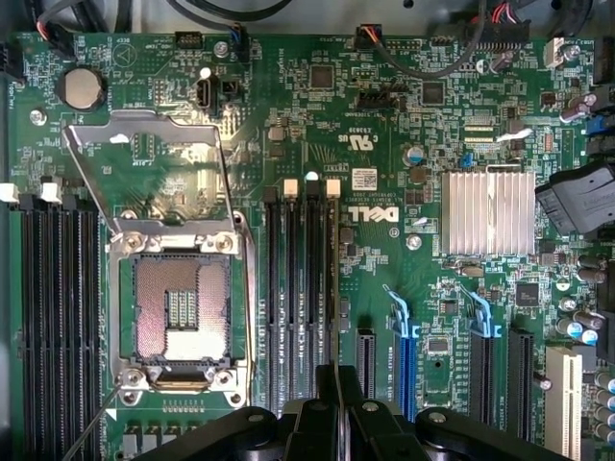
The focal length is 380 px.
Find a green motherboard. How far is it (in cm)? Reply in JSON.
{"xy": [385, 95], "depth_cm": 19.4}
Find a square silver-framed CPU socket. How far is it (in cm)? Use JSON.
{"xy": [182, 308], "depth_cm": 19.9}
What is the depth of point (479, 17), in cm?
16.2
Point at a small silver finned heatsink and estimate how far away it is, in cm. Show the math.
Position in the image: (487, 213)
Edges: (442, 213), (533, 213)
Size in pixels = 533 − 442 = 91 px
Actual size ≈ 4.5 cm
Depth = focal length × actual size ÷ size in pixels = 380 × 4.5 ÷ 91 = 18.8 cm
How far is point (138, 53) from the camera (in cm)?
19.7
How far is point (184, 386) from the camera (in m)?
0.20
